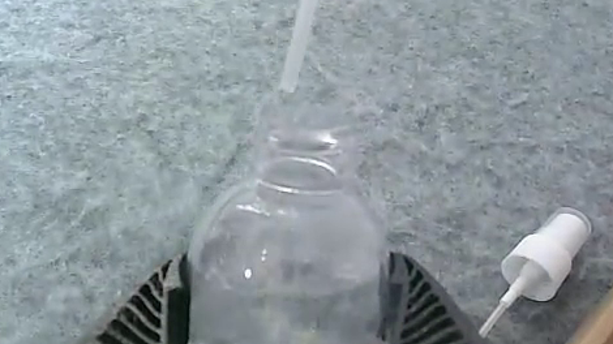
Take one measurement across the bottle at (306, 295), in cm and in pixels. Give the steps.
True size: about 3.8 cm
Opposite edges: (191, 289), (379, 299)
Apparent size = sqrt((379 - 191)^2 + (299 - 289)^2) = 188 px
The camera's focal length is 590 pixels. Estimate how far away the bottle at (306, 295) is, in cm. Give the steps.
Distance = focal length * true size / apparent size = 590 * 3.8 / 188 = 11.9 cm
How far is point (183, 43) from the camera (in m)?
0.30
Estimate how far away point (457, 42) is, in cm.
31.8
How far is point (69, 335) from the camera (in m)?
0.21
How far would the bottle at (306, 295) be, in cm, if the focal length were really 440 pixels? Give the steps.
Distance = focal length * true size / apparent size = 440 * 3.8 / 188 = 8.9 cm
